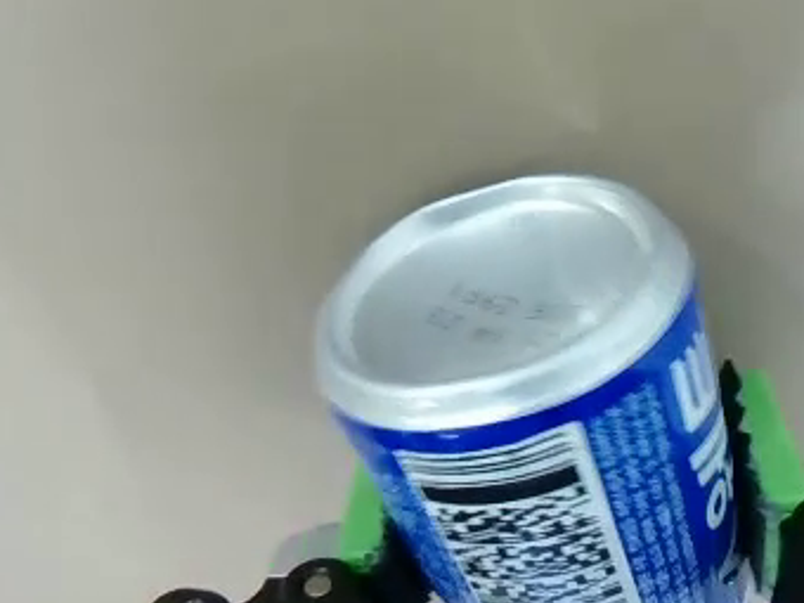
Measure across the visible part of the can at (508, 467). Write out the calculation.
Physical size ≈ 4.6 cm
Edges: (383, 494), (723, 423)
Size in pixels = √((723 - 383)² + (494 - 423)²) = 347 px
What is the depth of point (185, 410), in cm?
14.4
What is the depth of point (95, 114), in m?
0.120
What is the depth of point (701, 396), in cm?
10.6
